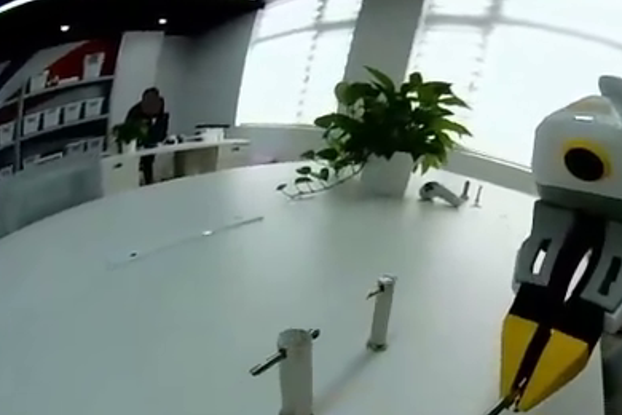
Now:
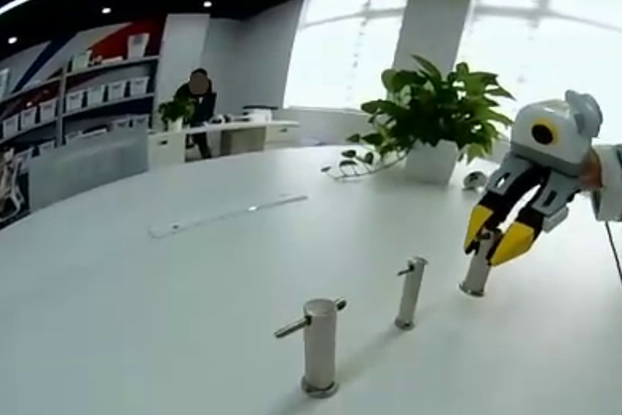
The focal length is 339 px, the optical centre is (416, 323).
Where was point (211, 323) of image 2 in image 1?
[178, 358]
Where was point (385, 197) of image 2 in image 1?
[341, 213]
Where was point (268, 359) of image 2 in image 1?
[241, 394]
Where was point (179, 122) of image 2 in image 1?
[133, 143]
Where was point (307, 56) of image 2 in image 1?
[258, 72]
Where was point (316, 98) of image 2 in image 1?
[267, 114]
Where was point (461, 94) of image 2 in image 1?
[415, 105]
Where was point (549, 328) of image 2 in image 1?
hidden
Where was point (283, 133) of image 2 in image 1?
[235, 152]
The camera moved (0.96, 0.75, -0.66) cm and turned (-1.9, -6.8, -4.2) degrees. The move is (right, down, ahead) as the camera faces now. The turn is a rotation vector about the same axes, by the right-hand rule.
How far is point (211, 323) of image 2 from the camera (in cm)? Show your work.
Same point in image 1: (178, 358)
Lens distortion: too large to triangulate
Depth by eye ~ 24.8 cm
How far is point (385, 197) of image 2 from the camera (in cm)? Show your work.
Same point in image 1: (341, 213)
Lens distortion: too large to triangulate
Depth by eye ~ 65.4 cm
